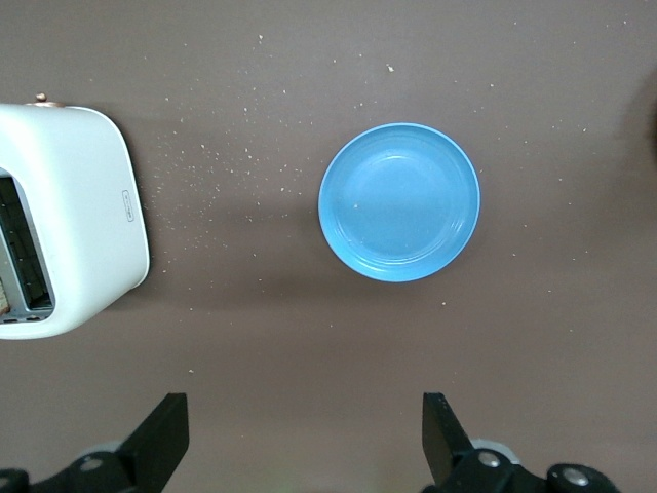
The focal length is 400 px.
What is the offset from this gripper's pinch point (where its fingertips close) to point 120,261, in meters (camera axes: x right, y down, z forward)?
(-0.230, -0.050, 0.285)

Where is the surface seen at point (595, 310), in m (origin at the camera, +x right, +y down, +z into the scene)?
(0.371, 0.084, 0.555)

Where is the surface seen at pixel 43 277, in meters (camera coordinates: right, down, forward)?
(-0.293, 0.027, 0.401)

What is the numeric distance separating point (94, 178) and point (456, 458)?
17.02 inches

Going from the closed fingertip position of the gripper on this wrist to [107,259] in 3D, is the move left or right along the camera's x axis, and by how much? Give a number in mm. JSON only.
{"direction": "left", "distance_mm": 231}

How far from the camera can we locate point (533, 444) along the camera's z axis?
62.3 cm

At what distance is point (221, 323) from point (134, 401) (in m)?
0.197

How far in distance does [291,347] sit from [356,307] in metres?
0.113

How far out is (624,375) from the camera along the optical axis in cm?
58.5

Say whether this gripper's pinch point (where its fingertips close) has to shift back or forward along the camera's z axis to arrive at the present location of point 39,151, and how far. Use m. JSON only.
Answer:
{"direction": "forward", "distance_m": 0.182}

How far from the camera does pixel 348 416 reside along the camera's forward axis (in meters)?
0.610

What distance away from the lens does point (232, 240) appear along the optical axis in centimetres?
52.9

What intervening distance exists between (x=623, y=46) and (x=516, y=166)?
0.565 feet

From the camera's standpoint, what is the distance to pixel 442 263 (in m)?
0.509

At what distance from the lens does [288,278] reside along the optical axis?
0.544 m

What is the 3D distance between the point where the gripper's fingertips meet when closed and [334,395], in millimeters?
462

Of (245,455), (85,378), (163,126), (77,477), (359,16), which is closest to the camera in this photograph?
(77,477)

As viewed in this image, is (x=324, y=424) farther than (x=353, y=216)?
Yes

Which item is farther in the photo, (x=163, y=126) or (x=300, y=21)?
(x=163, y=126)

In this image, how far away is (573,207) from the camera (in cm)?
51.3

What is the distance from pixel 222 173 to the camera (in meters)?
0.503

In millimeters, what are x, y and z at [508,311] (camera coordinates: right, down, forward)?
(248, 86, 556)

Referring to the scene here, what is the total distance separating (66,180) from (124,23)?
0.700 ft

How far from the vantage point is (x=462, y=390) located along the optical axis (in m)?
0.594

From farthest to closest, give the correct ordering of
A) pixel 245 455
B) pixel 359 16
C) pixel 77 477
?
pixel 245 455, pixel 359 16, pixel 77 477

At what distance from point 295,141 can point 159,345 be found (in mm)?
352
